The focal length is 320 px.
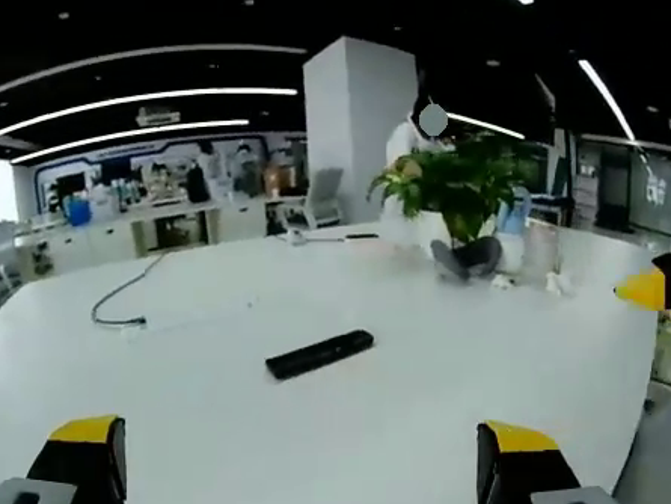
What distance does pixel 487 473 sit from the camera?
70 mm

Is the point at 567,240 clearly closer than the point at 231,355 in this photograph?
No

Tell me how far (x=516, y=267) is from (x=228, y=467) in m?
0.682

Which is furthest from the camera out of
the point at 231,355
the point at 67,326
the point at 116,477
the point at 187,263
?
the point at 187,263

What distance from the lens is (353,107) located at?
10.195 feet

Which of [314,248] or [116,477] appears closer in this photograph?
[116,477]

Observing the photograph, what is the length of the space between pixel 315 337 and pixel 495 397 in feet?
0.866

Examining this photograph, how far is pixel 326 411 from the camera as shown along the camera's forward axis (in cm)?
30.1

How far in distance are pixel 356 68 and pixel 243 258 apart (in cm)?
294.8

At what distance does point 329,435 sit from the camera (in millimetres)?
268

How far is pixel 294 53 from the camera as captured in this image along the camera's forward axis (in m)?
3.617

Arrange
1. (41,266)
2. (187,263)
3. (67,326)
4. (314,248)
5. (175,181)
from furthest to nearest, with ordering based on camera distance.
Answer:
(175,181) > (41,266) > (314,248) > (187,263) > (67,326)

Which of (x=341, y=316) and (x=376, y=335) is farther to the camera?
(x=341, y=316)

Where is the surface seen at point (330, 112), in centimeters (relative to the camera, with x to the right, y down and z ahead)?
(-2.7, -158.1, 337.9)

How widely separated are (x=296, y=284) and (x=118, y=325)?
0.375 metres

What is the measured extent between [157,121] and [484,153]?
5761 millimetres

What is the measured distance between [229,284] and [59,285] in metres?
0.576

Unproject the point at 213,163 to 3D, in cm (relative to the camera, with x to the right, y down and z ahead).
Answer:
(-149.6, -111.1, 365.3)

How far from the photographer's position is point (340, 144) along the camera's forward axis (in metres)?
3.362

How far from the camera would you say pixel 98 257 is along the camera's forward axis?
6.806 feet

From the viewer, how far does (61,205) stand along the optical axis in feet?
11.827

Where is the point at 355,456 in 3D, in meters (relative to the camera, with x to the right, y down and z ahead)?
(0.021, 0.180, 0.241)

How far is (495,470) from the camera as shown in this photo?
66mm
